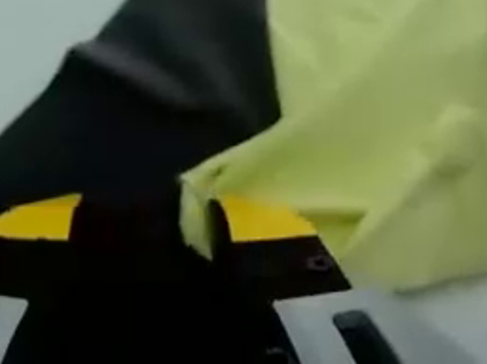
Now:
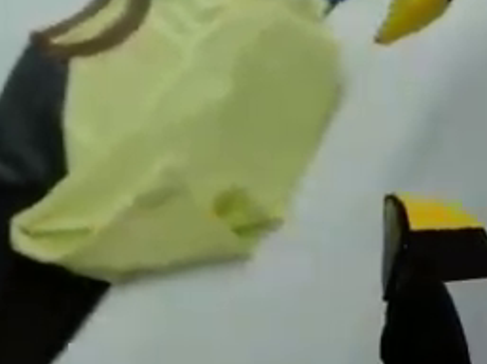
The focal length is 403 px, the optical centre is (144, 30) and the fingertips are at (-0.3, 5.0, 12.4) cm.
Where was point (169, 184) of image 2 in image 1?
[468, 143]
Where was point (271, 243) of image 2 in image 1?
out of view
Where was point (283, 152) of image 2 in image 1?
out of view
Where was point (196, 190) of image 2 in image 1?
out of view
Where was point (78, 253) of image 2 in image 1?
[340, 250]
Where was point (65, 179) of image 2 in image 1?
[277, 116]
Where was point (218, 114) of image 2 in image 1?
[478, 58]
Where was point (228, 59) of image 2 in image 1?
out of view
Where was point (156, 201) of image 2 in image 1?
[454, 170]
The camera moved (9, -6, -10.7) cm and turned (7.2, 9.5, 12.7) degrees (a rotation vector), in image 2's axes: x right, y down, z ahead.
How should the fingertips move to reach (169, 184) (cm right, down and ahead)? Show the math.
Match in image 1: (468, 143)
Lens distortion: too large to triangulate
Estimated depth ~ 22.7 cm
Right of the camera ~ 1.5 cm
Down from the camera ~ 9.1 cm
Offset = (right, down, depth) - fingertips = (1.5, 9.1, 22.7) - (-0.3, 5.0, 12.4) = (1.8, 4.1, 10.3) cm
Between the fingers? no
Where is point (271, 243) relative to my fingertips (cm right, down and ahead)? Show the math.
Match in image 1: out of view, so can't triangulate
Estimated depth ~ 21.3 cm
Right of the camera ~ 7.8 cm
Down from the camera ~ 13.0 cm
Offset = (right, down, depth) - fingertips = (7.8, 13.0, 21.3) - (-0.3, 5.0, 12.4) = (8.1, 8.0, 8.9) cm
Between the fingers? no
